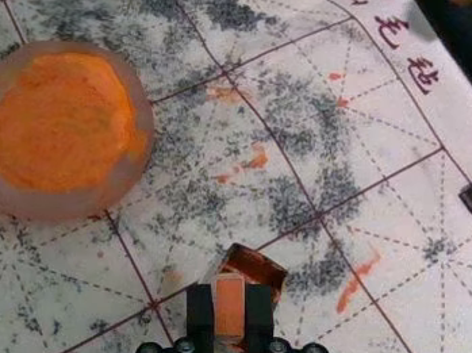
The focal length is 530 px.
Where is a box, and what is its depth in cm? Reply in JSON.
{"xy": [258, 267], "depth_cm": 22.0}
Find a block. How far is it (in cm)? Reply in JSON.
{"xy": [230, 303], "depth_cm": 15.2}
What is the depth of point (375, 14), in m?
0.35
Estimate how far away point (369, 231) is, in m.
0.28
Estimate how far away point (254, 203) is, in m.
0.28
